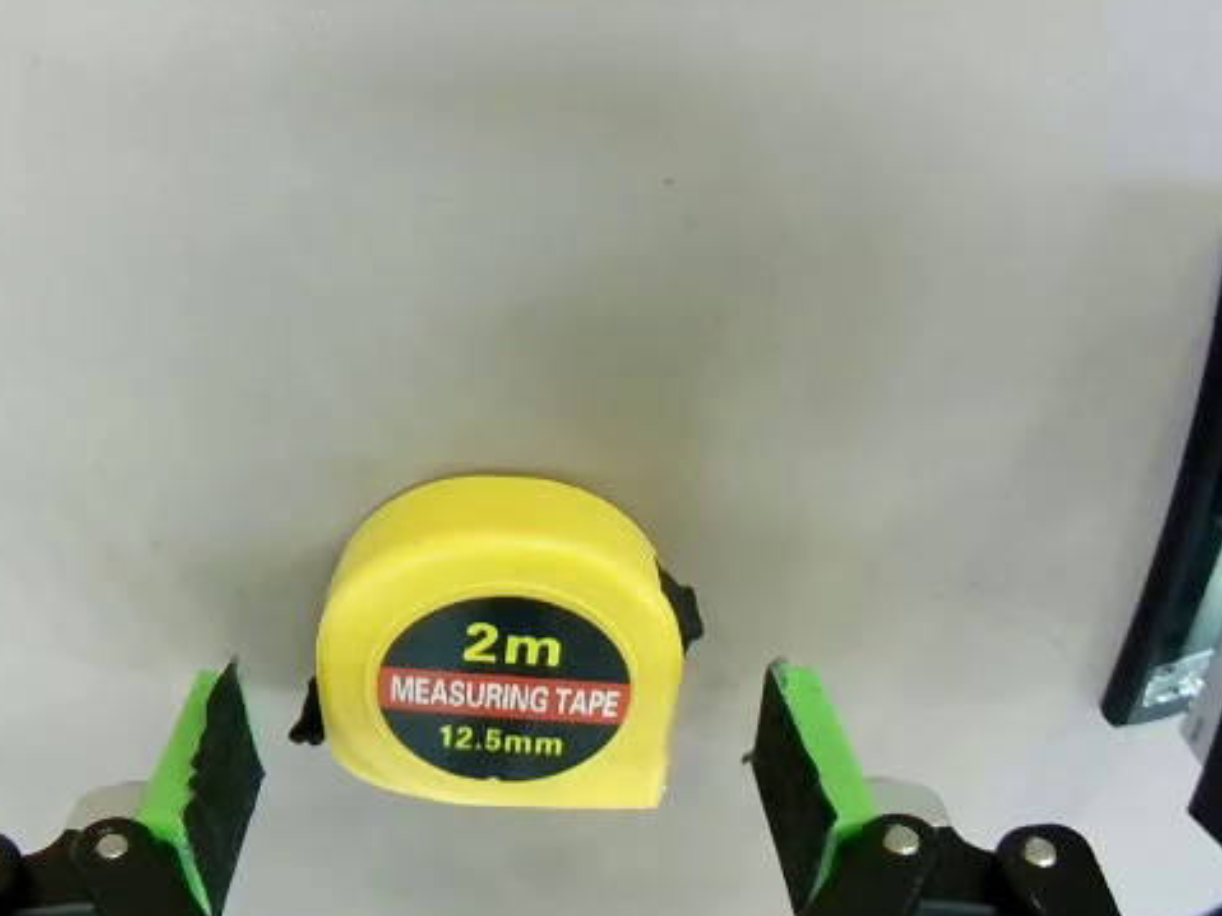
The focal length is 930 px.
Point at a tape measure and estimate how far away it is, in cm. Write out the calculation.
Position in the image: (508, 631)
Opposite edges: (328, 601), (676, 684)
Apparent size = sqrt((676 - 328)^2 + (684 - 601)^2) = 358 px
True size ≈ 5.5 cm
Depth = focal length * true size / apparent size = 930 * 5.5 / 358 = 14.3 cm
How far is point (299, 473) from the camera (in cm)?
14.8
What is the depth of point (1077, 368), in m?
0.139
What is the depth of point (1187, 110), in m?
0.118
